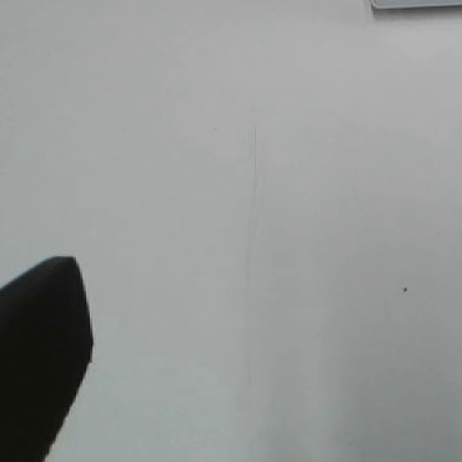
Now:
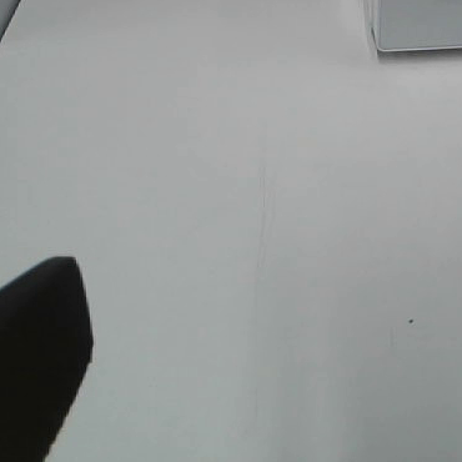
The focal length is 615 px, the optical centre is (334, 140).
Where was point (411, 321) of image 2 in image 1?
[404, 290]
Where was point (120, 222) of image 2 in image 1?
[105, 184]
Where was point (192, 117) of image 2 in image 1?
[179, 75]
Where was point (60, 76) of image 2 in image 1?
[40, 29]
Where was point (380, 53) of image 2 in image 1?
[375, 9]
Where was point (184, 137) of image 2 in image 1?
[170, 96]
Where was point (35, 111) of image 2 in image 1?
[14, 66]
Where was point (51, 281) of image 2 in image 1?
on the gripper
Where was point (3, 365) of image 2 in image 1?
on the gripper
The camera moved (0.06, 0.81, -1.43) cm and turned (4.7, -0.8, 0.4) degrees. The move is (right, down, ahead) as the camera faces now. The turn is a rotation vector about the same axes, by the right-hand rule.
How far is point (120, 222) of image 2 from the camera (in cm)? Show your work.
Same point in image 1: (105, 184)
Lens distortion: small
Corrected for the turn = (105, 184) rotated by (-4.7, 0.8, -0.4) degrees = (113, 236)
Parallax in y = 236 - 222 = 14 px
Pixels from centre = 236 - 140 = 96 px
Depth = (focal length * move down - pixels from centre * move ahead) / parallax = (615 * 0.81 - 96 * (-1.43)) / 14 = (498.15 - (-137.28)) / 14 = 635.43 / 14 = 45.4 cm
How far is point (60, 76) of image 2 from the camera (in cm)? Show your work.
Same point in image 1: (40, 29)
Lens distortion: small
Corrected for the turn = (40, 29) rotated by (-4.7, 0.8, -0.4) degrees = (53, 83)
Parallax in x = 53 - 60 = -7 px, too small to triangulate
Estimated depth: about 55.4 cm
